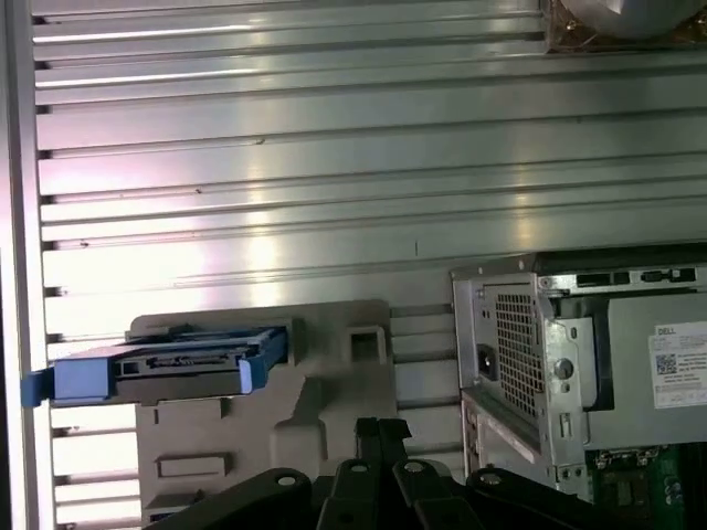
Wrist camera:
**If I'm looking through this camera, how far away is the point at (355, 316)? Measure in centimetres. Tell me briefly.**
The depth at the point at (355, 316) is 37.1 centimeters.

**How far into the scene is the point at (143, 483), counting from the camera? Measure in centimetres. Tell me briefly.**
The depth at the point at (143, 483) is 35.7 centimeters.

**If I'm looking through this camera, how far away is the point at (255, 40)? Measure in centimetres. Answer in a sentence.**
Relative to the camera, the point at (255, 40) sits at a depth of 38.4 centimeters.

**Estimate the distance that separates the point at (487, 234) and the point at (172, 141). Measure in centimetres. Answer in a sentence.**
Going straight from the point at (487, 234) to the point at (172, 141) covers 28.6 centimeters.

